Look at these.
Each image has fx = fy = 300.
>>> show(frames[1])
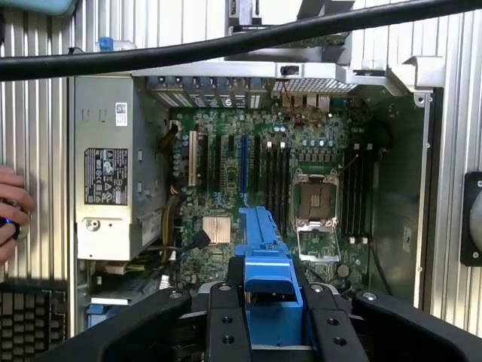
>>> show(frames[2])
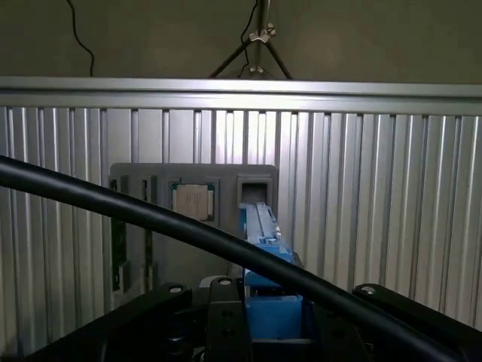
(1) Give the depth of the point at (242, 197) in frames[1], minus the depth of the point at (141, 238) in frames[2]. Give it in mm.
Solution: 104 millimetres
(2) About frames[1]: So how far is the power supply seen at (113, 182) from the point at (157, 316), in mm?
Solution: Approx. 274 millimetres
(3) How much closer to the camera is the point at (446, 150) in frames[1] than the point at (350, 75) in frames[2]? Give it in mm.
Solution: 713 millimetres
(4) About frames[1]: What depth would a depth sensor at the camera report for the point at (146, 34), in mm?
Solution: Approx. 486 millimetres
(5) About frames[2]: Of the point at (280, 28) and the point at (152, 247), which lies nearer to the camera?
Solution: The point at (152, 247)
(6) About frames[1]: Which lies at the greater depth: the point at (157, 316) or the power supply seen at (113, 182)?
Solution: The power supply seen at (113, 182)
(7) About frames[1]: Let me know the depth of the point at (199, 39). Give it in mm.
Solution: Approx. 486 millimetres
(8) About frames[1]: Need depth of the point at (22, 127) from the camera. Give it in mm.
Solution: Approx. 501 millimetres
